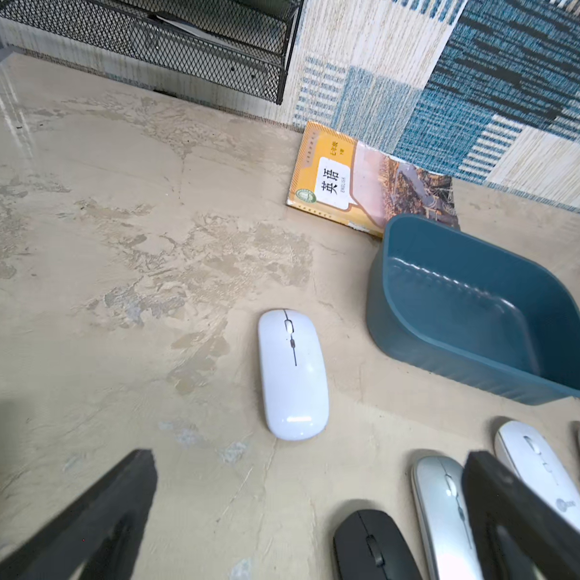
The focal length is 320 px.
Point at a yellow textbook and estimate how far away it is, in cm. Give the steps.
Pixel: (355, 186)
Edge pixels: (296, 161), (457, 218)
Span in pixels = √((457 − 296)² + (218 − 161)²) = 171 px
Physical span ≈ 25.6 cm
Distance from the camera = focal length × physical span / span in pixels = 320 × 25.6 / 171 = 47.9 cm
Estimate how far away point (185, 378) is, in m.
0.266
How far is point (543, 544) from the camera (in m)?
0.065
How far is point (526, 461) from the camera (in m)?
0.292
